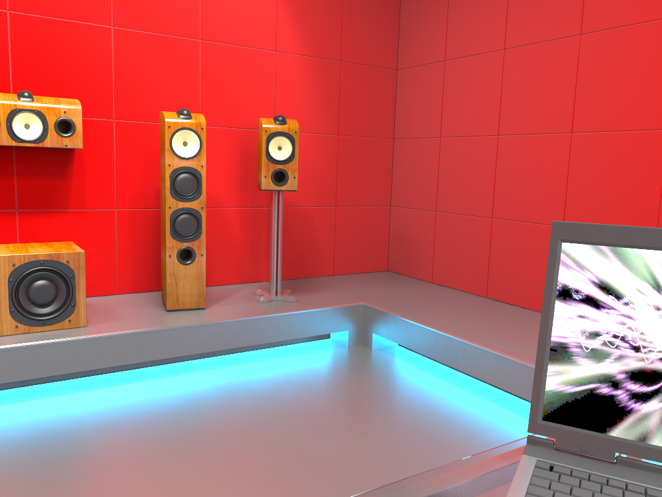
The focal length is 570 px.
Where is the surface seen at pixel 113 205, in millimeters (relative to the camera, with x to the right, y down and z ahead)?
(-1241, -245, 3270)

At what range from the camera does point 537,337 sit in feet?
9.08

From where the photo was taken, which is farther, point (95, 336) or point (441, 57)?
point (441, 57)

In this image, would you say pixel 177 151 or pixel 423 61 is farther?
pixel 423 61

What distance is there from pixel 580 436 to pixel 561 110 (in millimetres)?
2770

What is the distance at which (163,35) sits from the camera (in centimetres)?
329

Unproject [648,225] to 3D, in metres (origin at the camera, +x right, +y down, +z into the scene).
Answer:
(1.51, -0.11, 2.72)

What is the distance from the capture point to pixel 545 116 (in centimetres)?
317

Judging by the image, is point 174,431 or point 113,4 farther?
point 113,4

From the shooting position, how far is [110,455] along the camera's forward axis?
2.02 meters

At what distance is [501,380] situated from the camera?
8.19ft

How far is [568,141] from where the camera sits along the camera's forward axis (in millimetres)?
3058

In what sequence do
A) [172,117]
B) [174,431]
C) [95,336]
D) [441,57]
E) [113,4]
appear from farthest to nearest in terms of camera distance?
[441,57] > [113,4] > [172,117] > [95,336] > [174,431]

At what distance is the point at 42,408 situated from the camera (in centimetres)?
238

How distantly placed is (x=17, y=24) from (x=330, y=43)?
1.88 metres

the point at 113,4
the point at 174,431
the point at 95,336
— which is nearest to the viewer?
the point at 174,431

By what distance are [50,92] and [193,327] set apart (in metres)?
1.47

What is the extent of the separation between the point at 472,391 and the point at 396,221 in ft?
5.97

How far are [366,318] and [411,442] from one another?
1.19 metres

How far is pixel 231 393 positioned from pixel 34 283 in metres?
1.01

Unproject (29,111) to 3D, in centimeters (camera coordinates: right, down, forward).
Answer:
(-146, -66, 278)

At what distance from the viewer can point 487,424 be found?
7.76 feet

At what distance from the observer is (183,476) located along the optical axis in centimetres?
190
